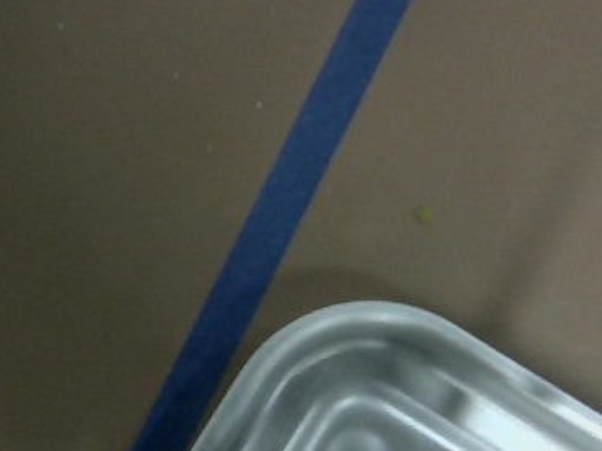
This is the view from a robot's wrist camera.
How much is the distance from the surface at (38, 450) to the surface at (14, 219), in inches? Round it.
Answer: 2
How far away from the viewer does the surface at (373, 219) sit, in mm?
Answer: 172
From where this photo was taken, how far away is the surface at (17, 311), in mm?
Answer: 166
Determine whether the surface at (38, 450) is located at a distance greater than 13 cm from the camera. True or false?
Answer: True.
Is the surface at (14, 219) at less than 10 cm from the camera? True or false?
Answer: False.
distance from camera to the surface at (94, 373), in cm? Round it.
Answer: 17
